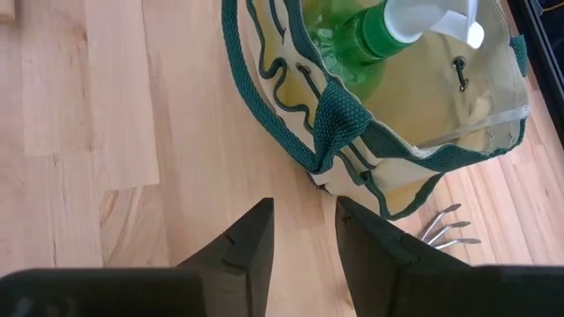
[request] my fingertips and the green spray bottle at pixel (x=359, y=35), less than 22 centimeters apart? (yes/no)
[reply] Yes
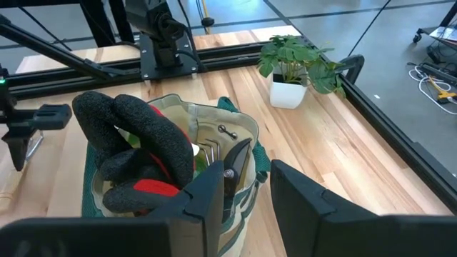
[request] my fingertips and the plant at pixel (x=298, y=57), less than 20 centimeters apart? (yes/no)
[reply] No
